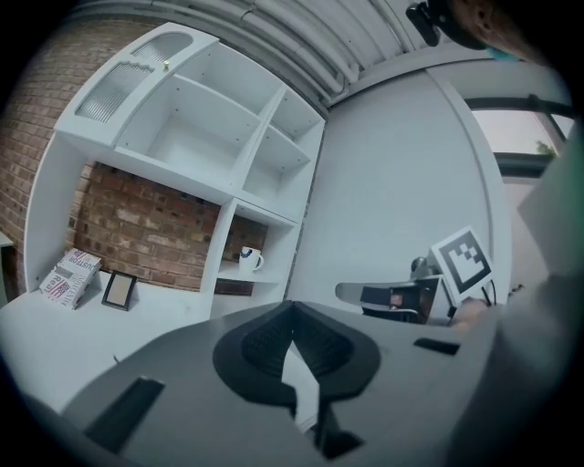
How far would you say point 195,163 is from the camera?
508mm

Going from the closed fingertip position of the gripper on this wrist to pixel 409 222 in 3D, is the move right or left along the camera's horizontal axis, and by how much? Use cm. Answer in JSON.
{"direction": "right", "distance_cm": 57.5}

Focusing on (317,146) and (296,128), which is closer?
(317,146)

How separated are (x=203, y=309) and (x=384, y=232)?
0.885 metres

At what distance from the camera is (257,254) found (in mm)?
528

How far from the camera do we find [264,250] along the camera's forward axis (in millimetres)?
727

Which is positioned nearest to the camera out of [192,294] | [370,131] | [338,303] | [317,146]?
[192,294]

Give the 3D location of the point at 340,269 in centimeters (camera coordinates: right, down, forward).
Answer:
(28.5, 21.2, 76.6)

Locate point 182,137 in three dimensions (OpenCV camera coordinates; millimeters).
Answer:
(-498, -437, 449)

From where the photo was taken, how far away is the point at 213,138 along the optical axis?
53.7 centimetres

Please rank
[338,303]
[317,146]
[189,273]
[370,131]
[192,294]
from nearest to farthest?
[192,294]
[189,273]
[317,146]
[338,303]
[370,131]

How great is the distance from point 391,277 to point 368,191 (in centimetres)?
51.3

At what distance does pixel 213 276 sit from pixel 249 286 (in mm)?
442

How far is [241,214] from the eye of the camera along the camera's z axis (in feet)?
1.986

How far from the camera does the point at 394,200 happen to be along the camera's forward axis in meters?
0.637

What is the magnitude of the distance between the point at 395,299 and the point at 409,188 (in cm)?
76.2

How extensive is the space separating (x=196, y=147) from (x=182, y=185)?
0.245m

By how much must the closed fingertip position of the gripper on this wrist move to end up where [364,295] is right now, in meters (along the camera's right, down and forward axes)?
(0.078, 0.021, 0.035)

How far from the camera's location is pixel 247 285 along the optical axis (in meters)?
0.780

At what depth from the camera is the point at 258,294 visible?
0.658m

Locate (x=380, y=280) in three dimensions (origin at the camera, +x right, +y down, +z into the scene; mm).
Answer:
(442, 235, 598)

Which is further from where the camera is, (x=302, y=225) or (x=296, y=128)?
(x=302, y=225)

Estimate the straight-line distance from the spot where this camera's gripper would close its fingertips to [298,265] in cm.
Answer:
90.5

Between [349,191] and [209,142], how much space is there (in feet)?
2.808

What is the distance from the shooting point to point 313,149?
65.0cm

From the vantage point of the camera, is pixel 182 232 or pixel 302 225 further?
pixel 302 225

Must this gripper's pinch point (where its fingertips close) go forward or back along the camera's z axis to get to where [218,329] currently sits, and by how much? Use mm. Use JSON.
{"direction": "back", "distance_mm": 56}
